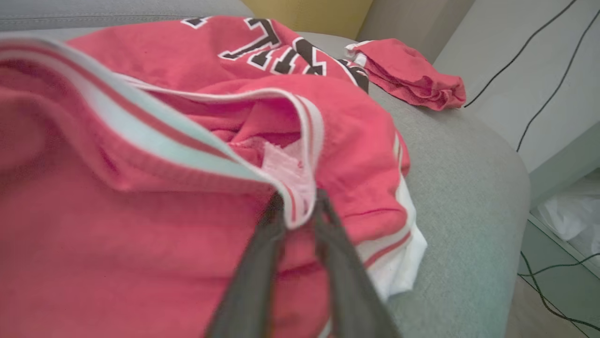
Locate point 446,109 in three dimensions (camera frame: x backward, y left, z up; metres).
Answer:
(-0.364, -0.237, 0.113)

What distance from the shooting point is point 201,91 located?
0.378 ft

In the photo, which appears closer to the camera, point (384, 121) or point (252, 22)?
point (384, 121)

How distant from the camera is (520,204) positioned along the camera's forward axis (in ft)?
0.89

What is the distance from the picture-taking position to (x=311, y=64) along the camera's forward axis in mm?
147

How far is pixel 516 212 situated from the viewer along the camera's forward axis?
0.26 meters

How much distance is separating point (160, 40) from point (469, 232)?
263 millimetres

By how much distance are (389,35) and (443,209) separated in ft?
2.24

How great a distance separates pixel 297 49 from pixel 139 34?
91 millimetres

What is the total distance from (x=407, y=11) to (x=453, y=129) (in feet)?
1.67

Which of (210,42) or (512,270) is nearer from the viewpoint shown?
(210,42)

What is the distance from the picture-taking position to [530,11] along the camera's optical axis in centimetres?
61.1

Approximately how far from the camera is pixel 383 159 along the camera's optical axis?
0.11m

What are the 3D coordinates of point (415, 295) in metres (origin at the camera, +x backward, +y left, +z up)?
(-0.138, -0.070, -0.071)

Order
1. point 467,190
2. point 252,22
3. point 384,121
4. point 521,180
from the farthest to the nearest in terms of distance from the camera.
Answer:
point 521,180 → point 467,190 → point 252,22 → point 384,121

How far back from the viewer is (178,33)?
0.408ft

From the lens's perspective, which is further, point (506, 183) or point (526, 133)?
point (526, 133)

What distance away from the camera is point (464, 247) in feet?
0.59

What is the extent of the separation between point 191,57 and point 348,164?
0.10 m

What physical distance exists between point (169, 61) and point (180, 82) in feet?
0.05

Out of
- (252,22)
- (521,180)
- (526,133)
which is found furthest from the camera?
(526,133)

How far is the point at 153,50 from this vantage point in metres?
0.12

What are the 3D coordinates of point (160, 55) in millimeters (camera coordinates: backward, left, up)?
(-116, 73, 64)
